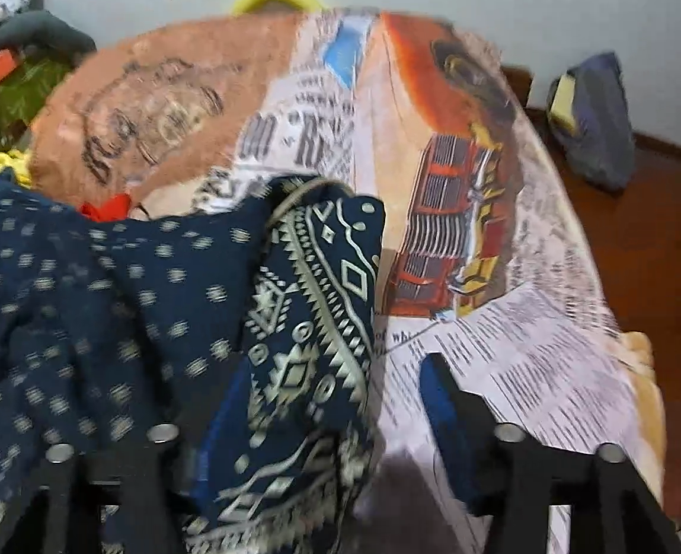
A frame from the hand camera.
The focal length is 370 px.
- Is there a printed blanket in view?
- Yes.
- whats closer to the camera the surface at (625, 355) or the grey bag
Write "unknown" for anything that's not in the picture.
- The surface at (625, 355).
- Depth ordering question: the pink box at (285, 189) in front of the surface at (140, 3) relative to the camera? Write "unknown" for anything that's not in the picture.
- unknown
